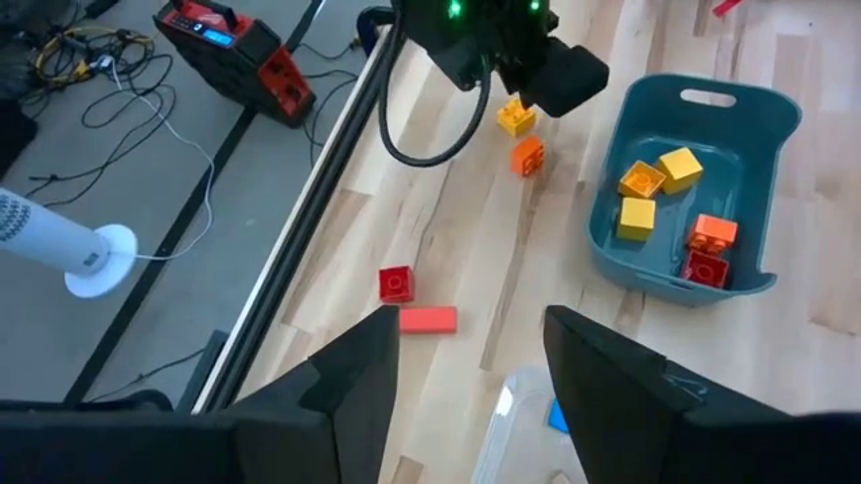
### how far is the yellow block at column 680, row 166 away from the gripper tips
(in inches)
roughly 15.7 in

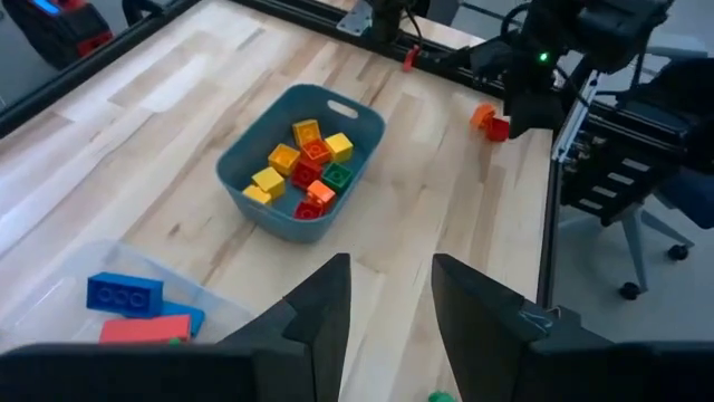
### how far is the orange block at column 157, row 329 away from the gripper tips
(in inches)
roughly 12.9 in

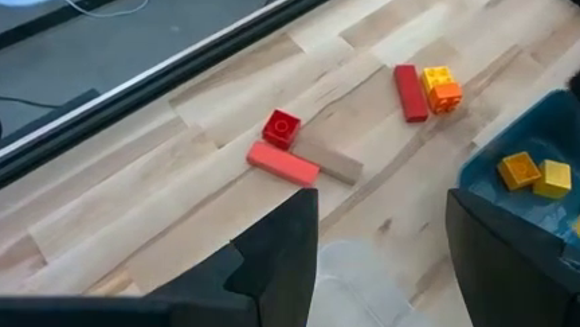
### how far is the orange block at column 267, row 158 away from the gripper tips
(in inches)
roughly 14.3 in

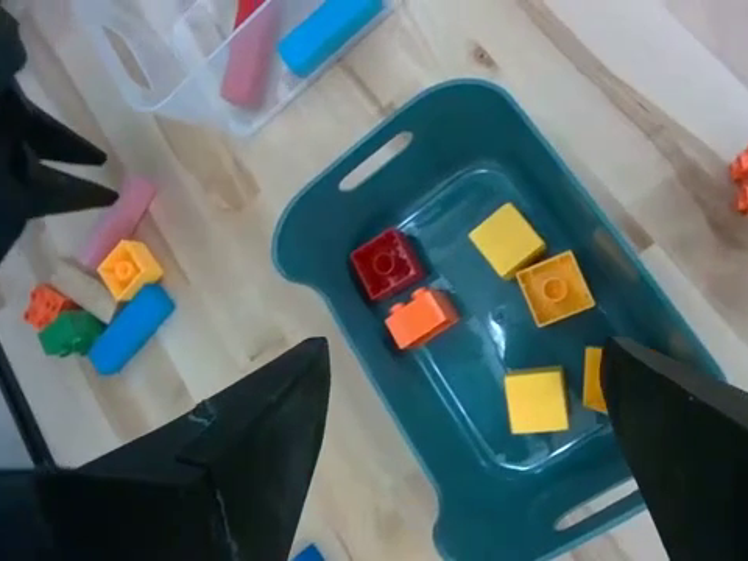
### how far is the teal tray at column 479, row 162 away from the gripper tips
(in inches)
roughly 8.5 in

